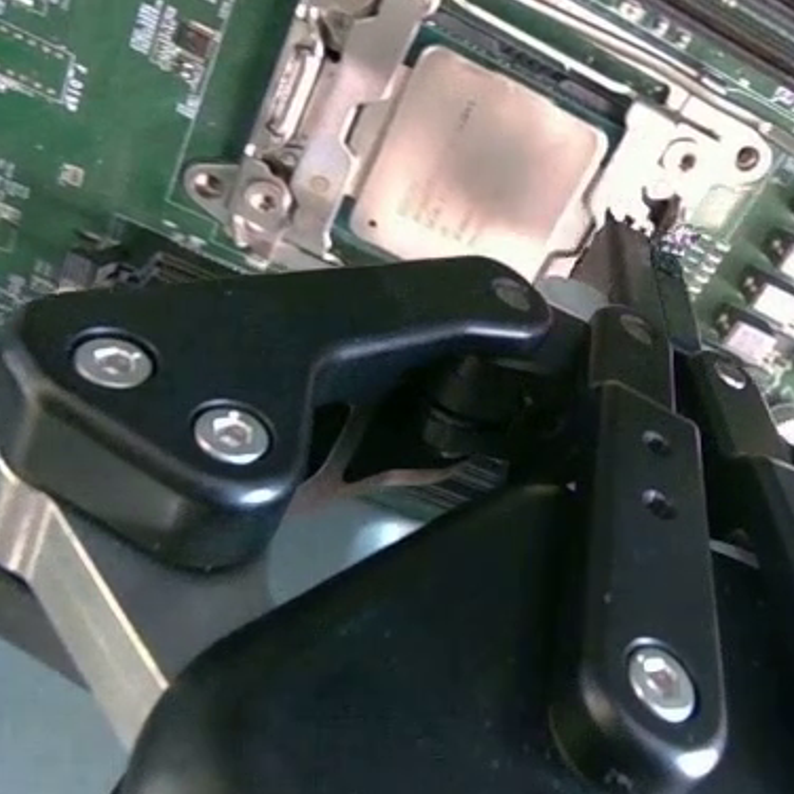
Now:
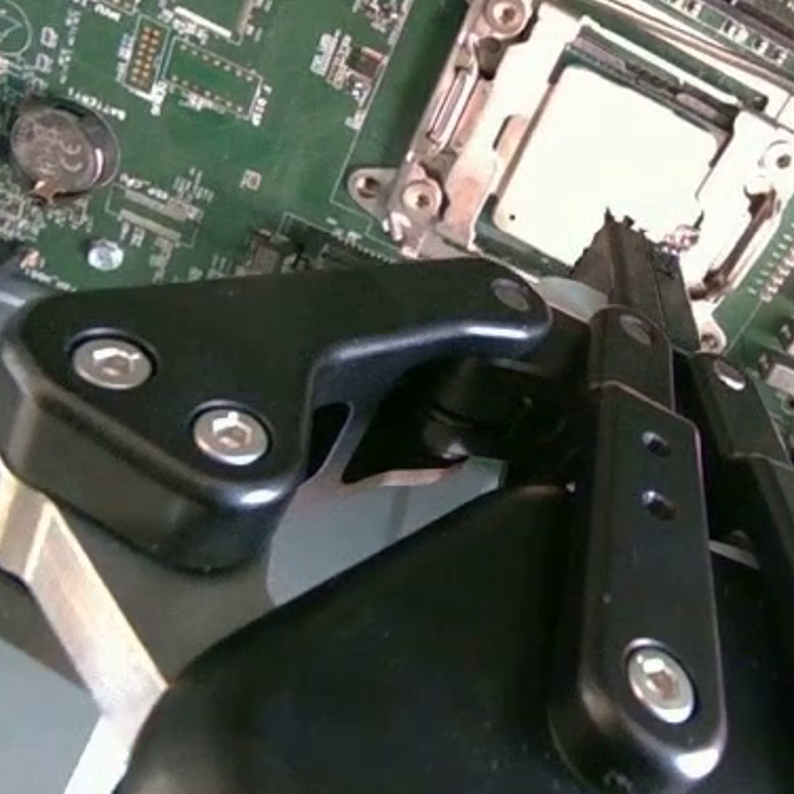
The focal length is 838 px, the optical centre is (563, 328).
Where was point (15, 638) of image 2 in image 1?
on the gripper
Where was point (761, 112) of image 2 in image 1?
[661, 105]
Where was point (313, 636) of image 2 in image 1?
on the gripper
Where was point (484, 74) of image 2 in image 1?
[331, 55]
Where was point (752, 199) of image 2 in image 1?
[653, 206]
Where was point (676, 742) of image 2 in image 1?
on the gripper
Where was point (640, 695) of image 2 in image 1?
on the gripper
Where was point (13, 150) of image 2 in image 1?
out of view
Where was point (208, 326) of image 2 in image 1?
on the gripper
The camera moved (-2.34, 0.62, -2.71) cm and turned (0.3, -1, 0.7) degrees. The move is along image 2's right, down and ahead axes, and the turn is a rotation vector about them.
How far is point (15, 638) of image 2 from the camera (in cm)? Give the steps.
Same point in image 1: it moves with the camera, so can't triangulate
Depth by eye ~ 8.0 cm
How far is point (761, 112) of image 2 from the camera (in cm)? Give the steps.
Same point in image 1: (661, 105)
Lens distortion: small
Without the rotation = (661, 105) rotated by (-0.3, 1, -0.7) degrees = (673, 108)
Shift in x = 673 - 761 = -88 px
Pixels from centre = 673 - 563 = 110 px
Depth = (focal length * move right - pixels from centre * move ahead) / shift = (838 * (-2.34) - 110 * (-2.71)) / (-88) = (-1960.92 - (-298.1)) / (-88) = -1662.82 / (-88) = 18.9 cm
